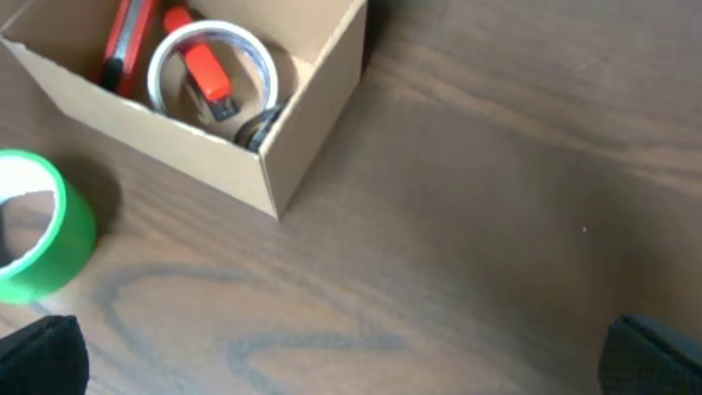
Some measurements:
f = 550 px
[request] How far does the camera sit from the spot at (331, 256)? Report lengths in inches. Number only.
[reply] 14.9
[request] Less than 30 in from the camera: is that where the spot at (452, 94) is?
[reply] Yes.
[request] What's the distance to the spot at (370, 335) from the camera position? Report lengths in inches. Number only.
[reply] 14.2
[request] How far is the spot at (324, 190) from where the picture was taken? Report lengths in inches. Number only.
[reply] 15.7
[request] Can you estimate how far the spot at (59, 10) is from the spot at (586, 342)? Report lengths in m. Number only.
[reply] 0.414
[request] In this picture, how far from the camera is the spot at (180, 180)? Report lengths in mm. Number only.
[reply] 398
